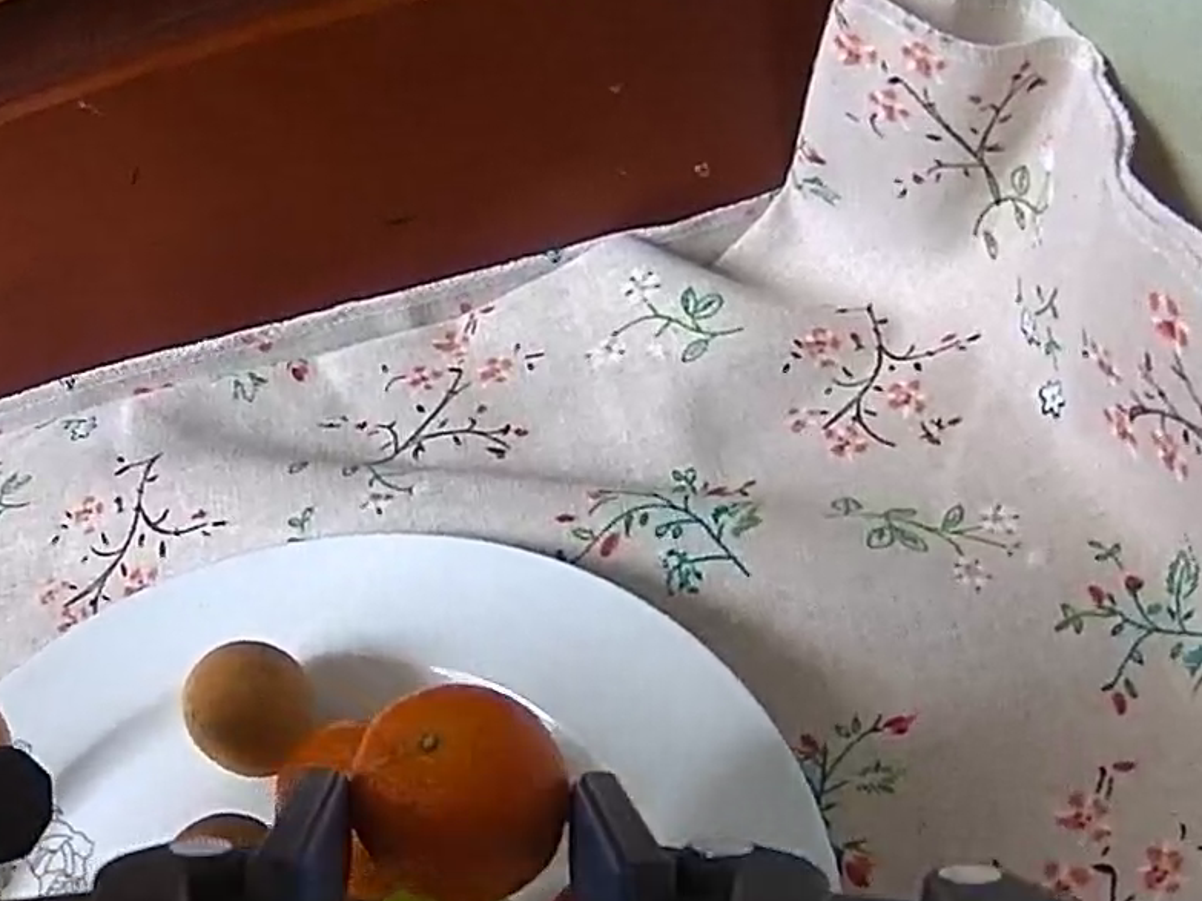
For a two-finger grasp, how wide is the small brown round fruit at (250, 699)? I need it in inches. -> Approx. 1.1 in
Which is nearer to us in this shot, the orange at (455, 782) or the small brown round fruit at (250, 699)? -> The orange
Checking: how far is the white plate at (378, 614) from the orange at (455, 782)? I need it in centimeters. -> Approx. 11.7 cm
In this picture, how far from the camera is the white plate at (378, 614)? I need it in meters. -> Approx. 0.253 m
